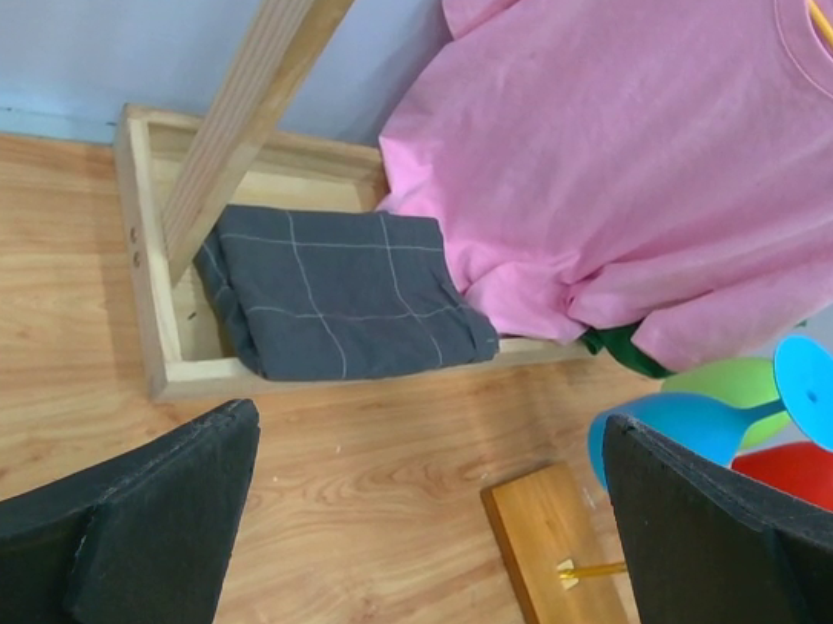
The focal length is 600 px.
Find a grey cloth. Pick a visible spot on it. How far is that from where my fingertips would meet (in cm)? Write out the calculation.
Where the fingertips would meet: pixel (425, 418), depth ≈ 14.9 cm
Grey cloth: pixel (324, 296), depth ≈ 52.4 cm
Forward = object depth - fingertip depth = 52.4 - 14.9 = 37.5 cm
Right of the fingertips ≈ -9.0 cm
Down from the fingertips ≈ -6.0 cm
Distance = √(forward² + right² + down²) = √(37.5² + (-9.0)² + (-6.0)²) = 39.0 cm
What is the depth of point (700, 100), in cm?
48.2
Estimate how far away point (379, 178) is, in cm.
64.9
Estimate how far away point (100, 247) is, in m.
0.477
